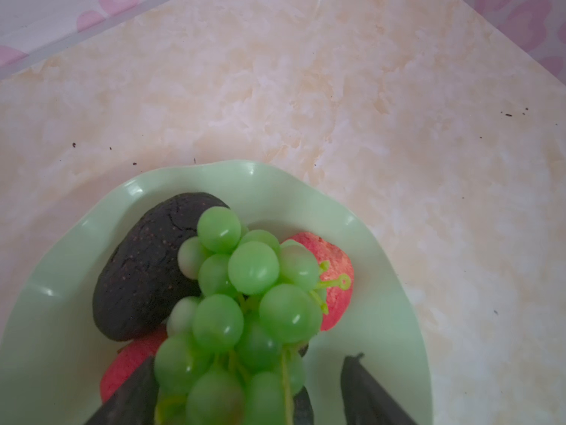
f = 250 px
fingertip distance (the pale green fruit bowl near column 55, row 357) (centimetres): 10.9
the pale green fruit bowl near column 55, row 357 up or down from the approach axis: down
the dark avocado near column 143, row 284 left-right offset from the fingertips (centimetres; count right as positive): -5.3
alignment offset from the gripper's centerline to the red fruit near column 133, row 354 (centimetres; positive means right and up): -6.3, -3.5
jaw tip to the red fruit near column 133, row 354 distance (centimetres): 8.0
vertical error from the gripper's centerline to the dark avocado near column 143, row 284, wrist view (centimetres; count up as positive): 0.5
